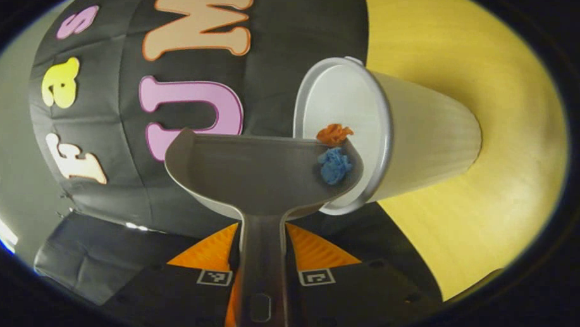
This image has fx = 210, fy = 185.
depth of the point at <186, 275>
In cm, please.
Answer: 6.3 cm
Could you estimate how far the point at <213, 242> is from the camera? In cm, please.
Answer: 10.2 cm
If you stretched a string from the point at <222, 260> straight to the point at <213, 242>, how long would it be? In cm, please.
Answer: 2.4 cm
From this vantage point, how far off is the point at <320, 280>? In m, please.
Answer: 0.067 m
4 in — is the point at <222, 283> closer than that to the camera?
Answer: yes
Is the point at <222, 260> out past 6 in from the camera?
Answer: no
